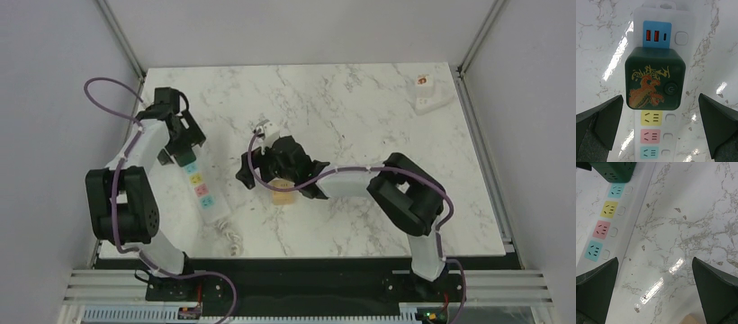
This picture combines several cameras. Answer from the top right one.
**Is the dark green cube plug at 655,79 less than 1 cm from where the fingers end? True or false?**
false

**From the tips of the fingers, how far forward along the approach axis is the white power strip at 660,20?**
Counting only the direction the gripper points, the white power strip at 660,20 is ahead of the jaw tips by 8 cm.

